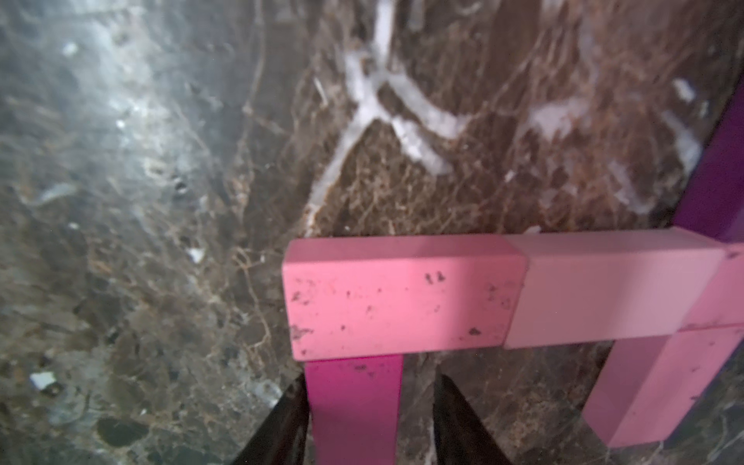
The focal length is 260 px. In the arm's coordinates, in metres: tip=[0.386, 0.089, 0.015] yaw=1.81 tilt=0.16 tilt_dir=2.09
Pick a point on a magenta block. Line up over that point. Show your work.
Magenta block: at (353, 407)
Spot straight below the gripper: (370, 387)
Gap right in the picture: about -0.007 m
Gap up in the picture: about 0.008 m, after correcting for the viewing angle (in raw pixels, the point is below the landing spot)
Picture right, in the arm's axes = (cos(yaw), sin(yaw)) = (cos(1.81), sin(1.81)) = (-0.237, 0.972)
Picture up, in the arm's axes = (-sin(yaw), cos(yaw)) = (-0.972, -0.237)
Move = gap right * picture right + gap up * picture up = -0.007 * (-0.237, 0.972) + 0.008 * (-0.972, -0.237) = (-0.006, -0.009) m
New position = tip + move = (0.386, 0.089) + (-0.006, -0.009) = (0.380, 0.080) m
Length of the move = sqrt((-0.006)^2 + (-0.009)^2) = 0.011 m
Lined up already (within 0.02 m)? 0.011 < 0.02, so yes
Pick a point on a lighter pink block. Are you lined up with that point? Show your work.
Lighter pink block: at (611, 290)
Spot straight below the gripper: (370, 387)
Gap right in the picture: about 0.066 m
Gap up in the picture: about 0.043 m
Picture right, in the arm's axes = (cos(yaw), sin(yaw)) = (cos(1.81), sin(1.81)) = (-0.237, 0.972)
Picture up, in the arm's axes = (-sin(yaw), cos(yaw)) = (-0.972, -0.237)
Move = gap right * picture right + gap up * picture up = 0.066 * (-0.237, 0.972) + 0.043 * (-0.972, -0.237) = (-0.057, 0.054) m
New position = tip + move = (0.386, 0.089) + (-0.057, 0.054) = (0.329, 0.143) m
Length of the move = sqrt((-0.057)^2 + 0.054^2) = 0.079 m
Lined up (within 0.02 m)? 0.079 >= 0.02, so no
